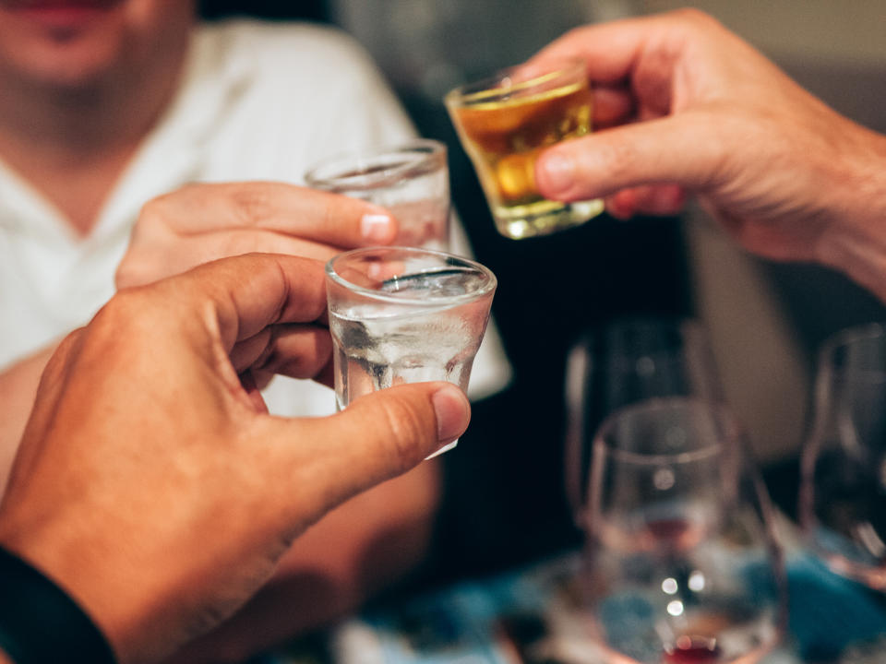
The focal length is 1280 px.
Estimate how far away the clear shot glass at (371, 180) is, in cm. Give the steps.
Opposite edges: (305, 182), (450, 182)
True span ≈ 4.8 cm
Apparent span = 450 - 305 = 145 px
Distance from the camera = focal length × true span / apparent span = 1280 × 4.8 / 145 = 42.4 cm
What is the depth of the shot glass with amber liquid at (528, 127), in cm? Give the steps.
Opposite edges: (510, 68), (570, 228)
True span ≈ 6.0 cm
Apparent span = √((570 - 510)² + (228 - 68)²) = 171 px
Distance from the camera = focal length × true span / apparent span = 1280 × 6.0 / 171 = 44.9 cm
